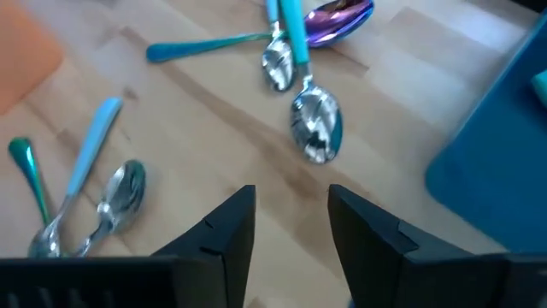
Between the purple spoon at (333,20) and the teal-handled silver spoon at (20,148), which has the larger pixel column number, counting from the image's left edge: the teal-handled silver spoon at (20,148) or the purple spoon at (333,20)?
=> the purple spoon
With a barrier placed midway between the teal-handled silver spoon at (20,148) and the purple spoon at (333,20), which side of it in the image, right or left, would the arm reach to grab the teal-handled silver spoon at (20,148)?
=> left
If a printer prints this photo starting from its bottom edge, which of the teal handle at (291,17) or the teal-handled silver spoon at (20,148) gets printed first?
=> the teal-handled silver spoon
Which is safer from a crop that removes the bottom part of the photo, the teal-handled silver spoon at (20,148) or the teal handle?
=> the teal handle
